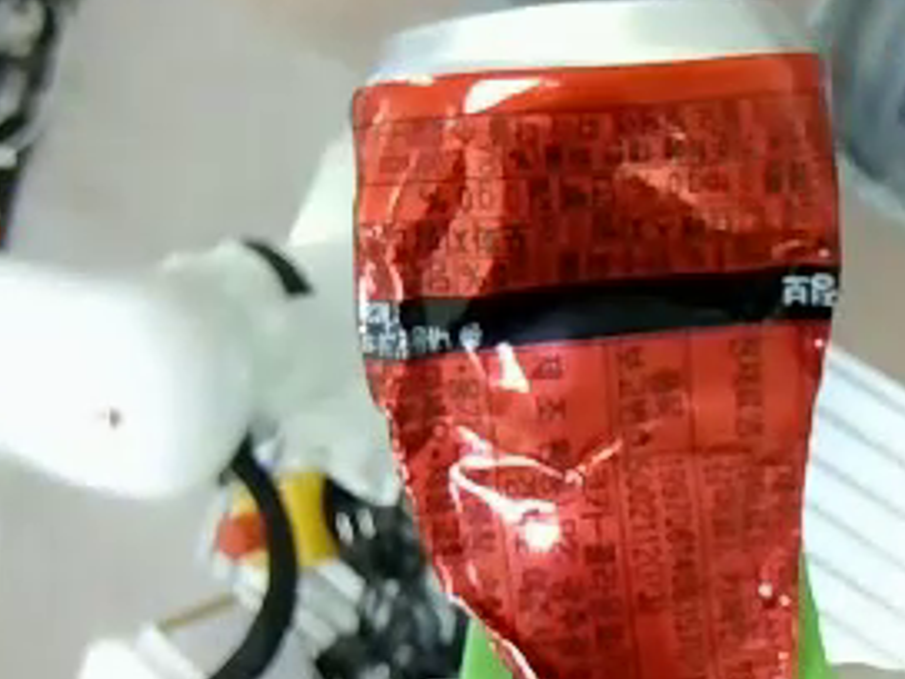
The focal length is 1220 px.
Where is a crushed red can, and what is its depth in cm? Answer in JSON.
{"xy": [600, 198], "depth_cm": 10.4}
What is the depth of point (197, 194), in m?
2.031
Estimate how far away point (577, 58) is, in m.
0.103
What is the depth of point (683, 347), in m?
0.107
